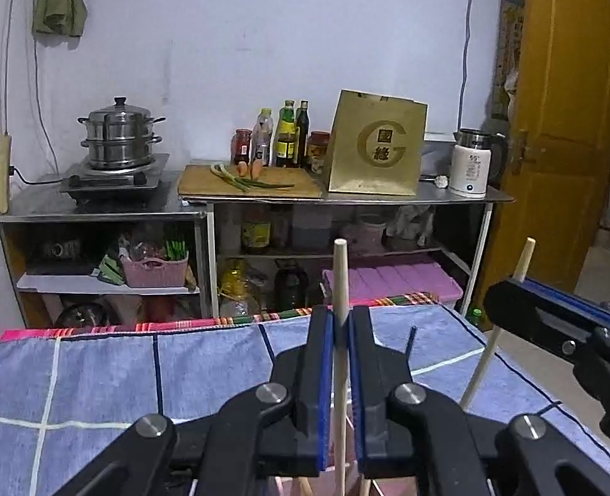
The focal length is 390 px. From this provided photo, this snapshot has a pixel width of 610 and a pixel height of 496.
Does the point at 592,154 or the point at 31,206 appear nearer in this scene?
the point at 31,206

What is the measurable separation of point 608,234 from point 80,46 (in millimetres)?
4109

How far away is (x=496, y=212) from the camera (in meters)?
1.455

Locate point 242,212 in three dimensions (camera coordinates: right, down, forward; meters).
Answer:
(-0.244, -0.136, 1.485)

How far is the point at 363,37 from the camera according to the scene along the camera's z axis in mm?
1419

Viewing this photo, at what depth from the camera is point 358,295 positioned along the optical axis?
1.429 metres

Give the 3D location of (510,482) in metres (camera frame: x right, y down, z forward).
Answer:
(0.040, 0.049, 0.060)

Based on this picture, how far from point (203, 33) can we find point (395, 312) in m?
1.268

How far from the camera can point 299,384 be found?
87 millimetres

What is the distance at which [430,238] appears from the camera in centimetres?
168.7

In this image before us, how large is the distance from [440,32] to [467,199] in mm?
812

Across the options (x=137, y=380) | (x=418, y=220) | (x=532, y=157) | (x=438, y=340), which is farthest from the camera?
(x=418, y=220)

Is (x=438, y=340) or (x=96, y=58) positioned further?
(x=96, y=58)

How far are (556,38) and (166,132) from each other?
65.26 inches

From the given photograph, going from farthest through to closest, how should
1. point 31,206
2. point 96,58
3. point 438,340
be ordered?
1. point 96,58
2. point 31,206
3. point 438,340

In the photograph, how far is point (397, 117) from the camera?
1.119m

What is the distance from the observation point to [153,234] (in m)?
1.181

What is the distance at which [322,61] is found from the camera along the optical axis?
143.5 cm

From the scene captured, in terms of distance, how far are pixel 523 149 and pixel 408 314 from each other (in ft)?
3.620

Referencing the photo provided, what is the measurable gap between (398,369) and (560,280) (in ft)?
7.103

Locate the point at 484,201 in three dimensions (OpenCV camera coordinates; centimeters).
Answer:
(64.5, -16.0, 128.6)

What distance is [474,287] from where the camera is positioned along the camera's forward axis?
5.340 ft

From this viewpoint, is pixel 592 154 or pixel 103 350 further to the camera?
pixel 592 154
